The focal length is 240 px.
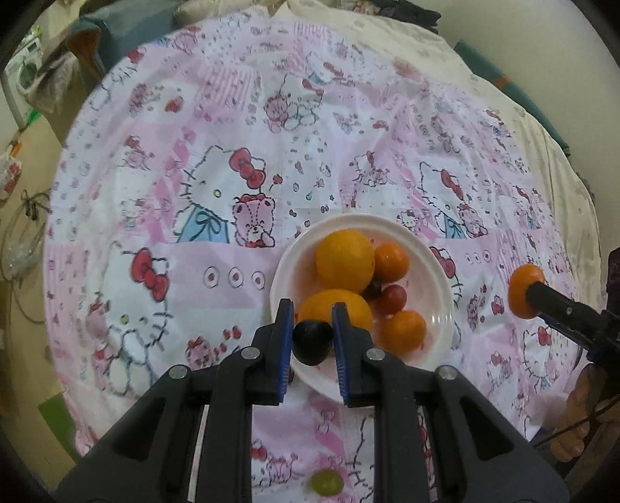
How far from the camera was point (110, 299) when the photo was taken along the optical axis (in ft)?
0.482

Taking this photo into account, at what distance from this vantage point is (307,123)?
30.5 cm

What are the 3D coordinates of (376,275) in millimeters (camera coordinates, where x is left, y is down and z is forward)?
(-67, 28, 237)

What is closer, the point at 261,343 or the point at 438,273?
the point at 261,343

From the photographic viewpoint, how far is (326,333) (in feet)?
0.364

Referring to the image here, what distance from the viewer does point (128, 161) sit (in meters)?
0.200

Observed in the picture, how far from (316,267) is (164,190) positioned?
17.6 cm

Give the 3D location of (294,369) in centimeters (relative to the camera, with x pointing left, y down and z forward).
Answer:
(1.4, 9.8, 17.6)

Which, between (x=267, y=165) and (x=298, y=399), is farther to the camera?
(x=267, y=165)

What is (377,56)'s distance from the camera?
52.5 cm

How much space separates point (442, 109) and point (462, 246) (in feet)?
1.225

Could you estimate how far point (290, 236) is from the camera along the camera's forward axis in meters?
0.240

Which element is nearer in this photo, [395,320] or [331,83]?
[395,320]

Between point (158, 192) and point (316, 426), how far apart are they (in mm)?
278

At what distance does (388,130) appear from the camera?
338 mm

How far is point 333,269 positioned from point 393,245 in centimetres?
7.9

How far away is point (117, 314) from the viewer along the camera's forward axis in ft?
0.481

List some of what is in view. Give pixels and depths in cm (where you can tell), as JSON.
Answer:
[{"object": "washing machine", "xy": [23, 74]}, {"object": "pink Hello Kitty sheet", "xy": [217, 217], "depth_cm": 22.1}, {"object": "green grape", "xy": [326, 481]}, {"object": "white plate", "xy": [438, 325], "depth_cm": 23.0}, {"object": "dark grape", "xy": [312, 343], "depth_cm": 10.8}]
